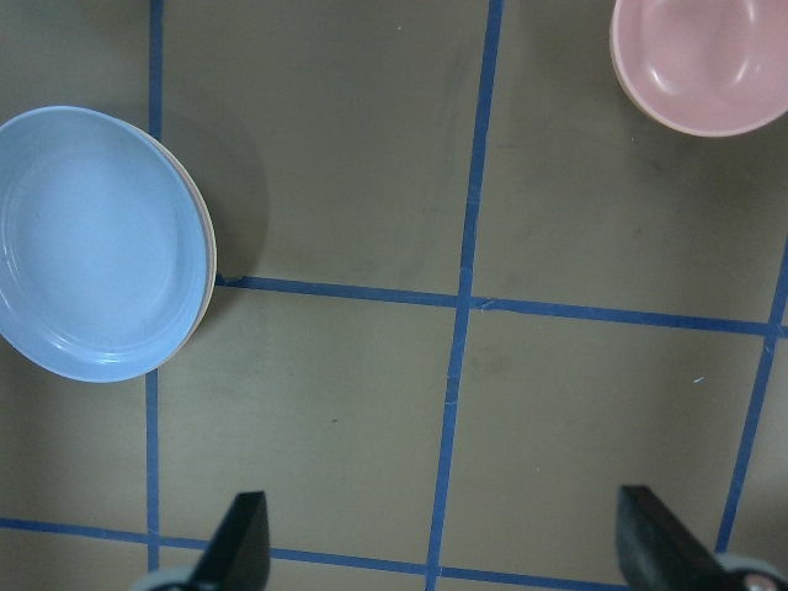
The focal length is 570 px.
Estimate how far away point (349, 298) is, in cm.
45.1
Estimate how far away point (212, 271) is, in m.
0.42
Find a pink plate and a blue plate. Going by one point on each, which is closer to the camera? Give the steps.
Pink plate: at (702, 64), depth ~ 39.5 cm
Blue plate: at (107, 246), depth ~ 44.7 cm
Compare the depths: 39.5 < 44.7
Closer to the camera: pink plate
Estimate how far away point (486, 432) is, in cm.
46.5
